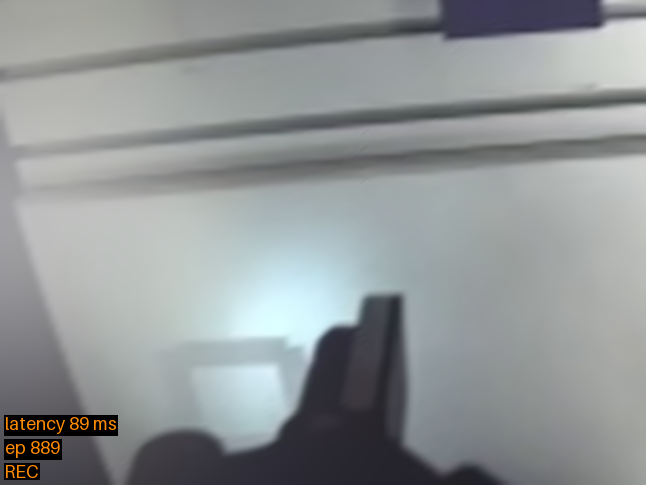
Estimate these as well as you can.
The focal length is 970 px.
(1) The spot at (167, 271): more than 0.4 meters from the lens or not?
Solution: Yes.
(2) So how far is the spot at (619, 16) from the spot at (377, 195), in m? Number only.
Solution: 0.167
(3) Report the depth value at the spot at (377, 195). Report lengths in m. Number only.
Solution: 0.545
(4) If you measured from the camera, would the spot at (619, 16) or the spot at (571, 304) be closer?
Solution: spot at (619, 16)
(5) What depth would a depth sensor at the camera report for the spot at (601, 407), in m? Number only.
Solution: 0.600
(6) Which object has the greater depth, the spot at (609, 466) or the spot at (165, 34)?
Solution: spot at (609, 466)
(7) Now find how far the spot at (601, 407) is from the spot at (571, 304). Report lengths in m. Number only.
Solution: 0.084
